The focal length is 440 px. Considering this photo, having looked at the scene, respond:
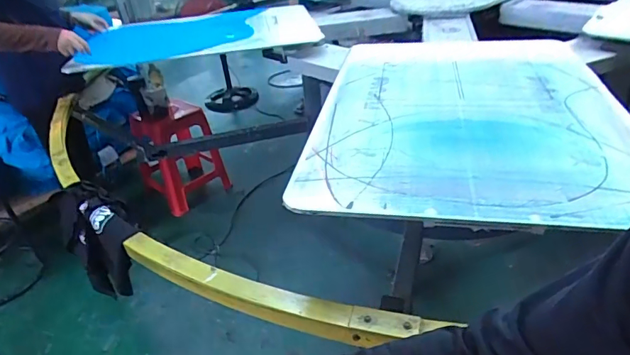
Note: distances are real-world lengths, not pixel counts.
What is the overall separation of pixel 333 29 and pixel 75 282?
143.8 cm

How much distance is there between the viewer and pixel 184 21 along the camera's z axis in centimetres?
175.6

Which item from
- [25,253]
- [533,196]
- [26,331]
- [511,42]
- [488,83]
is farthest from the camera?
[25,253]

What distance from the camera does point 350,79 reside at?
1109 millimetres

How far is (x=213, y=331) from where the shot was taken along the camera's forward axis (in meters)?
1.53

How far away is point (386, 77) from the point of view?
110.3 centimetres

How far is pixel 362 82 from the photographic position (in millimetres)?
1088

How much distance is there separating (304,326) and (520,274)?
1326 millimetres

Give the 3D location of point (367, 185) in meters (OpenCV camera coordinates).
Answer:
(0.085, 0.013, 0.709)

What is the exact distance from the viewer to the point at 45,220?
1.82 meters

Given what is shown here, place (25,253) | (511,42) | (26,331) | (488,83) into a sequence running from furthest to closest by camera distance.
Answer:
(25,253) → (26,331) → (511,42) → (488,83)

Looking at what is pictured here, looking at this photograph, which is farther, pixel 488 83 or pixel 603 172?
pixel 488 83

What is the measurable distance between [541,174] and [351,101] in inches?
17.57

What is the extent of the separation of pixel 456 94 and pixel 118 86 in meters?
1.82

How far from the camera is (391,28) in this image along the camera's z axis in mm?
1671

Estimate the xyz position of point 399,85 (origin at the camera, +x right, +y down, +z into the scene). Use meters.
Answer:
(0.203, -0.221, 1.049)

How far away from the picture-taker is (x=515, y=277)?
171.2 centimetres

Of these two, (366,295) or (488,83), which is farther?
(366,295)

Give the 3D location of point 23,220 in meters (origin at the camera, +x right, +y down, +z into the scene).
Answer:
(-1.213, 0.178, 1.816)

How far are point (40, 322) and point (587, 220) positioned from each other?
71.96 inches

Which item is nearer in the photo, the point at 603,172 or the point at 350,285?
the point at 603,172

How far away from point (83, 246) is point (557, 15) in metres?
1.66

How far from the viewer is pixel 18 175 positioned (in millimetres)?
2105
